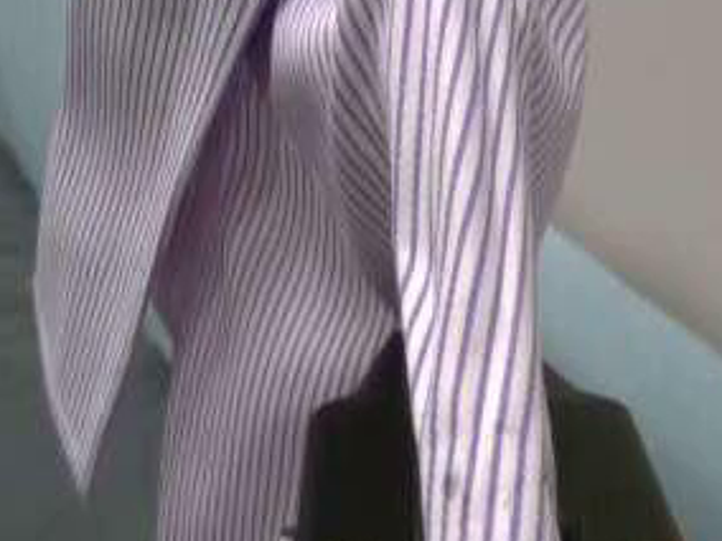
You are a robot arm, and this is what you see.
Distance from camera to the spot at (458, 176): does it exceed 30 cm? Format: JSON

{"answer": false}

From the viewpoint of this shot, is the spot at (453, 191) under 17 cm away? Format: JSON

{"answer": true}

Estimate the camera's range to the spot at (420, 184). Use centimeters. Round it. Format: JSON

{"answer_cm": 12}

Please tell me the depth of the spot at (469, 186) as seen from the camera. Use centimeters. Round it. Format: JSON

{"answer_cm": 12}

